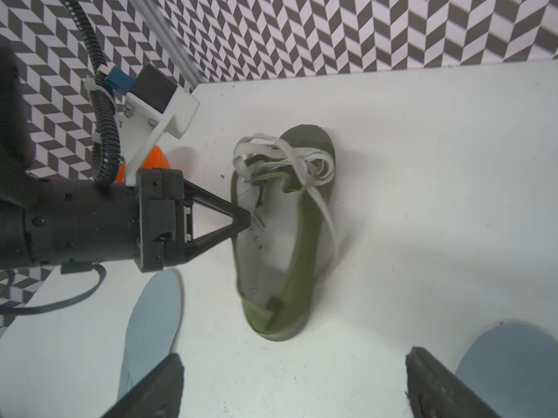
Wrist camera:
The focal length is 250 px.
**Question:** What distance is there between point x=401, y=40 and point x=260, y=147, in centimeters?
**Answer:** 27.4 cm

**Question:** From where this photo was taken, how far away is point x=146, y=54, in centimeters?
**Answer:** 60.3 cm

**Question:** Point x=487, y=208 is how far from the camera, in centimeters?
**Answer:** 24.6 cm

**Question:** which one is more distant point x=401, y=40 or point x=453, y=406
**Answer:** point x=401, y=40

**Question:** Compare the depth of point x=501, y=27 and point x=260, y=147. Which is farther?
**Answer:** point x=501, y=27

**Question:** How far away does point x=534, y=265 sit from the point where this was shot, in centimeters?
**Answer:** 21.0 cm

